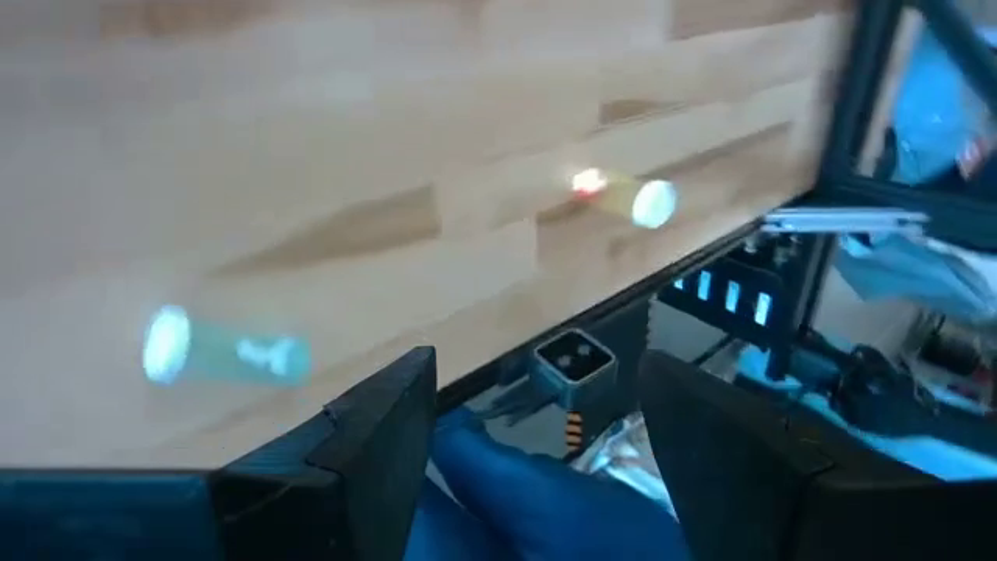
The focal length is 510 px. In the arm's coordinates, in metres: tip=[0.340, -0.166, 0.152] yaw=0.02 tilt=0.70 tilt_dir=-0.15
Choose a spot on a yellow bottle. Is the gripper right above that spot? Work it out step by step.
Yellow bottle: pixel (633, 198)
Spot straight below the gripper: (292, 204)
Gap right in the picture ≈ 0.169 m
Gap up in the picture ≈ -0.016 m
Picture right, in the arm's axes = (cos(yaw), sin(yaw)) = (cos(0.02), sin(0.02)) = (1.000, 0.020)
Picture up, in the arm's axes = (-sin(yaw), cos(yaw)) = (-0.020, 1.000)
Move = gap right * picture right + gap up * picture up = 0.169 * (1.000, 0.020) + (-0.016) * (-0.020, 1.000) = (0.169, -0.013) m
Goal = tip + move = (0.340, -0.166) + (0.169, -0.013) = (0.509, -0.179) m
Length of the move = sqrt(0.169^2 + (-0.013)^2) = 0.169 m
Lined up (within 0.02 m)? 0.169 >= 0.02, so no
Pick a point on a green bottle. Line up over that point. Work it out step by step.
Green bottle: pixel (226, 351)
Spot straight below the gripper: (292, 204)
Gap right in the picture ≈ -0.040 m
Gap up in the picture ≈ -0.061 m
Picture right, in the arm's axes = (cos(yaw), sin(yaw)) = (cos(0.02), sin(0.02)) = (1.000, 0.020)
Picture up, in the arm's axes = (-sin(yaw), cos(yaw)) = (-0.020, 1.000)
Move = gap right * picture right + gap up * picture up = -0.040 * (1.000, 0.020) + (-0.061) * (-0.020, 1.000) = (-0.039, -0.062) m
Goal = tip + move = (0.340, -0.166) + (-0.039, -0.062) = (0.301, -0.228) m
Length of the move = sqrt((-0.039)^2 + (-0.062)^2) = 0.073 m
Lined up to begin with (within 0.02 m)? 0.073 >= 0.02, so no
